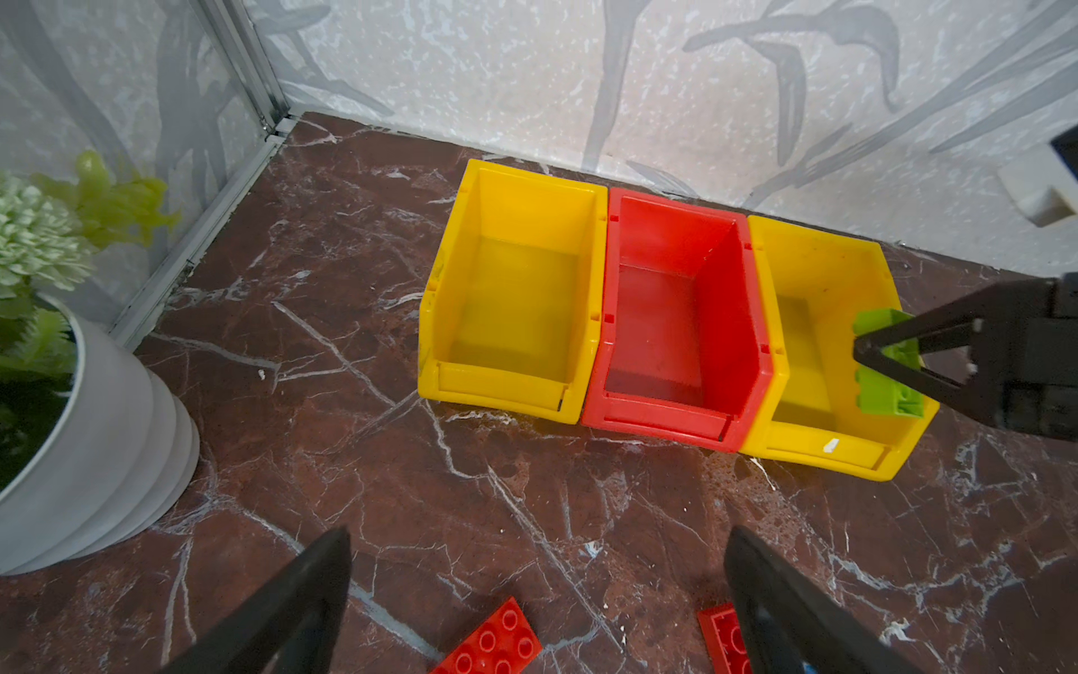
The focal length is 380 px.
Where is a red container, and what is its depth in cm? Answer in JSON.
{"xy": [683, 359], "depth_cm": 34.3}
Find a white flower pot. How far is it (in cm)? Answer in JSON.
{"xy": [110, 469], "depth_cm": 18.8}
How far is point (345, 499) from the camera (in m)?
0.265
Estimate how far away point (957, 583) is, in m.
0.287
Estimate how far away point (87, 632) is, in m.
0.221
